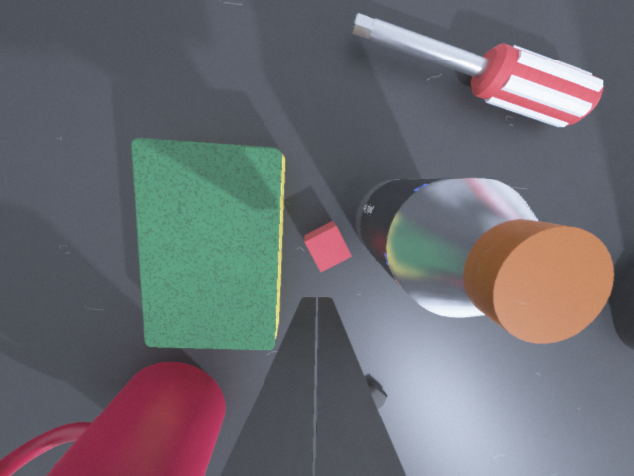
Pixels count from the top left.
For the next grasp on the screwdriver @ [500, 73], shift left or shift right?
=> Horizontally, the screwdriver @ [500, 73] is offset from the gripper to the right.
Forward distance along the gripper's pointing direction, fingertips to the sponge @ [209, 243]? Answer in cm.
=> For the fingertips to be even with the sponge @ [209, 243], the arm must advance 3.5 cm.
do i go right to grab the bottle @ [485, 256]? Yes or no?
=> Yes.
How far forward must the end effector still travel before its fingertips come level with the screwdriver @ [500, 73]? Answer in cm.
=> Looking down the gripper's axis, the fingertips are behind the screwdriver @ [500, 73] by 7.9 cm.
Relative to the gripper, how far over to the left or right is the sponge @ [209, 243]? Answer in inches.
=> In the left-right direction, the sponge @ [209, 243] is displaced from the claw by 2.3 in left.
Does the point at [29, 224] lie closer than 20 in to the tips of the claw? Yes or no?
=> Yes.
